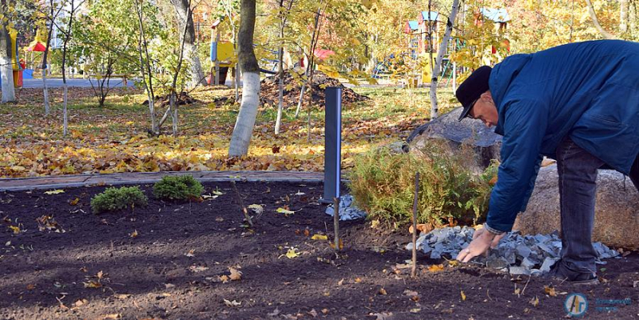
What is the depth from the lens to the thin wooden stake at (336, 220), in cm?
373.0
